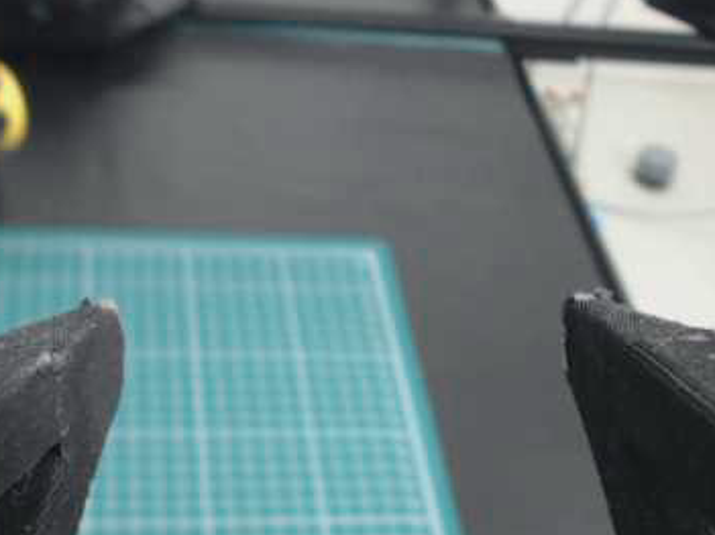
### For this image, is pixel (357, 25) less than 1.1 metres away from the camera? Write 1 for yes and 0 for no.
1

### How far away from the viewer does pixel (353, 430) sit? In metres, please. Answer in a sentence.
In this image, the depth of pixel (353, 430) is roughly 0.617 metres.

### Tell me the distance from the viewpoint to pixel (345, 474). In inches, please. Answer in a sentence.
Pixel (345, 474) sits 23.4 inches from the camera.

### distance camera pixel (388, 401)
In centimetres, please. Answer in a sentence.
From where the picture was taken, pixel (388, 401) is about 63.6 centimetres away.

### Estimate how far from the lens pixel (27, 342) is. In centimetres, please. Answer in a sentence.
In camera coordinates, pixel (27, 342) has a depth of 14.0 centimetres.

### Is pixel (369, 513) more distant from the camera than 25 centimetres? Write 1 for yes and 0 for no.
1

